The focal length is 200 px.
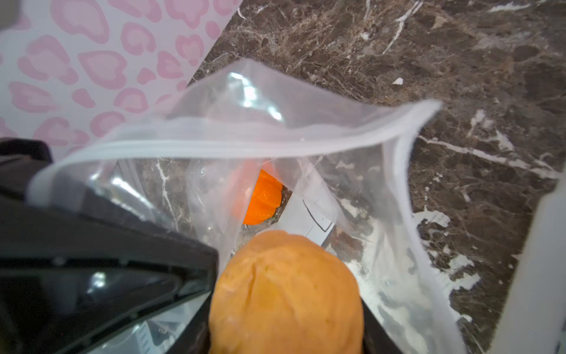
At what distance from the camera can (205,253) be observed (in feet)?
0.266

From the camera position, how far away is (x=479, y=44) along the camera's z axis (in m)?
0.205

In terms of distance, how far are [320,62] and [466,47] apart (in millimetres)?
163

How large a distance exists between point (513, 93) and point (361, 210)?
0.170 meters

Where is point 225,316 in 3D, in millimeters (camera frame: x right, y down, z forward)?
(-19, 44, 67)

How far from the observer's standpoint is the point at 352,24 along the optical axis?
0.918 feet

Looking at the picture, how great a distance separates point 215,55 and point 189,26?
0.104 meters

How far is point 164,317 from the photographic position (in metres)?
0.311

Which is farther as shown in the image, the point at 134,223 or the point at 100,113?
the point at 100,113

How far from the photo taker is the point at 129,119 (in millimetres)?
473

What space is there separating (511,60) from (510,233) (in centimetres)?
15.3

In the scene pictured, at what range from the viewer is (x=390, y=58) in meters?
0.244

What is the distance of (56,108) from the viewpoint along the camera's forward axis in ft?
1.276

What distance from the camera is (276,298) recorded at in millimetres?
66

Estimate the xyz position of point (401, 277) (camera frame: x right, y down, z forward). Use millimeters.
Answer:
(118, 92, 195)

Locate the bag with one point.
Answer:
(276, 131)

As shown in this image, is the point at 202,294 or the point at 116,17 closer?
the point at 202,294

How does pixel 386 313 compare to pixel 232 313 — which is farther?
pixel 386 313
